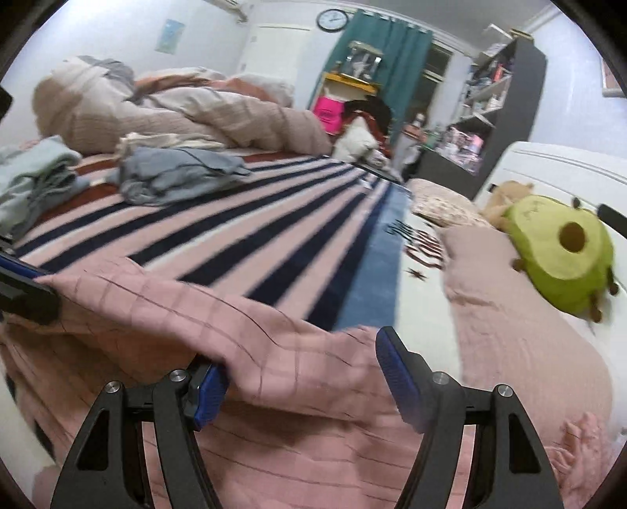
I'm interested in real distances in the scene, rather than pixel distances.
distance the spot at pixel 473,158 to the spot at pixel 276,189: 1.69 meters
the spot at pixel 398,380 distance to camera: 0.08 meters
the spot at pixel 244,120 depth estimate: 0.68 meters
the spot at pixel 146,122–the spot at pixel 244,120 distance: 0.34 meters
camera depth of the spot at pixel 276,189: 0.54 meters
